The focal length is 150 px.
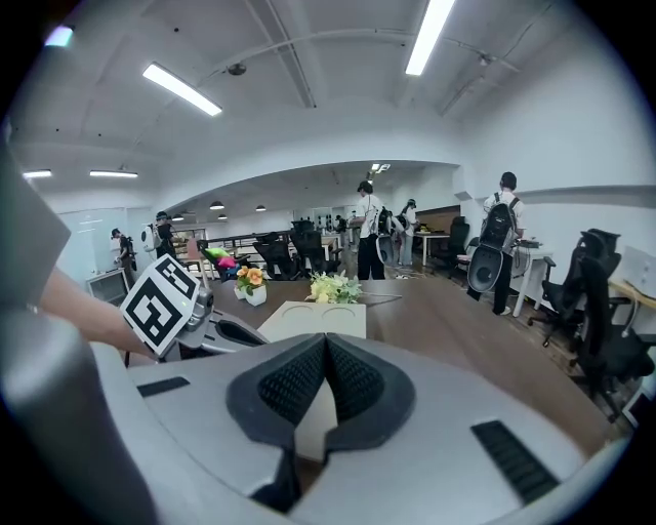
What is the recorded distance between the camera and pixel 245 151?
2522 mm

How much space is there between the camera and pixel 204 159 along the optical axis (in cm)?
261.9

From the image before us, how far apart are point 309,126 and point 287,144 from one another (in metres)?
0.511

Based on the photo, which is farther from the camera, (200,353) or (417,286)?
(417,286)

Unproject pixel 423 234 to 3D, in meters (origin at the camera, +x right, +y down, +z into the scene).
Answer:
(2.224, -0.591, 3.296)

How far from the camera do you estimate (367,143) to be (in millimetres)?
2237

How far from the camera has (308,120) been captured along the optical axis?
2.264 m

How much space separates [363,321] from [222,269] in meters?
2.274

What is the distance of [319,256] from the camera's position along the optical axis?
2039 mm

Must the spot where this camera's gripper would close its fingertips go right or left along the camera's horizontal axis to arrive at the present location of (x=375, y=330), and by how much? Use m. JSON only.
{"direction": "right", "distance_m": 0.124}

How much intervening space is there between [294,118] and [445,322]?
3.556 m

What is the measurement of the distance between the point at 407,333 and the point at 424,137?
10.516ft

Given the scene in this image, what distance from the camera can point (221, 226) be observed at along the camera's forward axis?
460.3cm

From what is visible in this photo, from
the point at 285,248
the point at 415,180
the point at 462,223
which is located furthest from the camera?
the point at 415,180

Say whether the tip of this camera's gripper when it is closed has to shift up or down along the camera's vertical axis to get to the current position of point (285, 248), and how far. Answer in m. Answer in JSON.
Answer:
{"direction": "up", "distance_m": 0.188}

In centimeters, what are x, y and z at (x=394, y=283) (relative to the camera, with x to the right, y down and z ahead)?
(28.5, 10.7, 64.8)

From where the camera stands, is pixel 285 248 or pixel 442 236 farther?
pixel 442 236

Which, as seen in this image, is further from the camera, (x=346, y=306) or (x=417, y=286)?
(x=417, y=286)

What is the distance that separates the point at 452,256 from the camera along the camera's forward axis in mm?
2429

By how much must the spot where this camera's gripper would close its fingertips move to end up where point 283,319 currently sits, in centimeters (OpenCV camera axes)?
(-10.7, 9.6, 25.2)

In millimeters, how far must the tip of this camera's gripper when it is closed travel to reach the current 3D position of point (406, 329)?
342

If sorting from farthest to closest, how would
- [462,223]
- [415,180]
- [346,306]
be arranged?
[415,180], [462,223], [346,306]

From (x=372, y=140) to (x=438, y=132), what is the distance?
1.243 meters

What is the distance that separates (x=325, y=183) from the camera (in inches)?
169.76

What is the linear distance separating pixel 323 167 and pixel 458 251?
9.607 feet

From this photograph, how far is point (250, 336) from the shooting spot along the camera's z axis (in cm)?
19.5

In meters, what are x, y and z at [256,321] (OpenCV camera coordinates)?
(-0.225, 0.192, 0.432)
